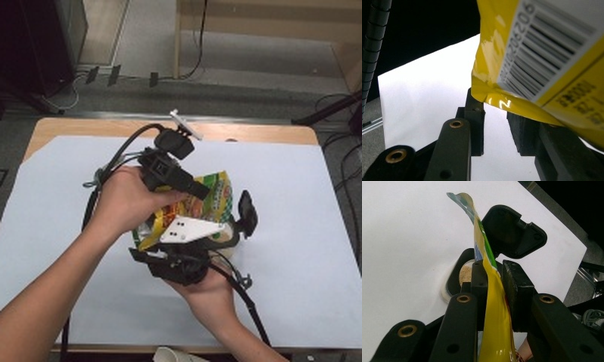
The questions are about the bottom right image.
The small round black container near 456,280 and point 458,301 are fourteen centimetres apart.
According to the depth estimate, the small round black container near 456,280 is twenty-one centimetres from the camera.
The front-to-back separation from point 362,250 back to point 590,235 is one hundred ten centimetres.
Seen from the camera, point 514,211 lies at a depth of seventeen centimetres.
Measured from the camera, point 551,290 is thirty-seven centimetres away.
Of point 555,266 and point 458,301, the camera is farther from point 555,266.
